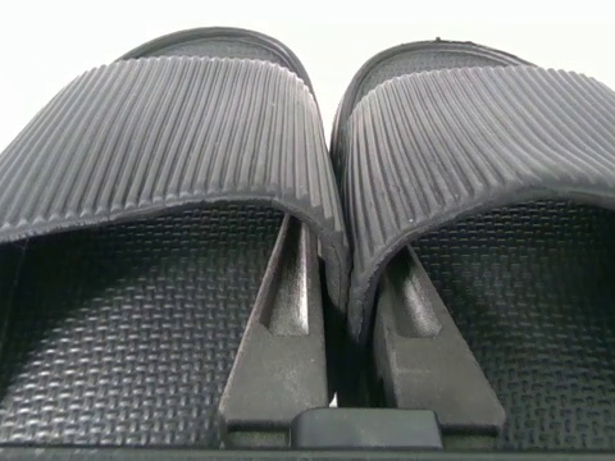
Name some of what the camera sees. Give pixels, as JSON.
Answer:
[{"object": "black slippers", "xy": [208, 141]}]

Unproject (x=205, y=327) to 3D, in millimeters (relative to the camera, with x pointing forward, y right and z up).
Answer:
(116, -28, -27)

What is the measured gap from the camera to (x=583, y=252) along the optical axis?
0.124 metres

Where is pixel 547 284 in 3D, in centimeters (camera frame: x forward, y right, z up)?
(12.2, 7.0, -1.6)

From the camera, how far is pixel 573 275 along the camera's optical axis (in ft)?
0.404

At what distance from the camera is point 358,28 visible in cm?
36.5

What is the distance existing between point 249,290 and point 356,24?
32.5 cm

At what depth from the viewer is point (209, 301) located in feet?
0.395

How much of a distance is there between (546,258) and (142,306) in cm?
12.0

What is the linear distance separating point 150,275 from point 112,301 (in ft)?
0.042

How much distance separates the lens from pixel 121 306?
12.2cm

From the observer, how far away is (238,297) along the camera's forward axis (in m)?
0.120

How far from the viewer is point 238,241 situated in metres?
0.125

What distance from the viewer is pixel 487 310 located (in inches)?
4.51
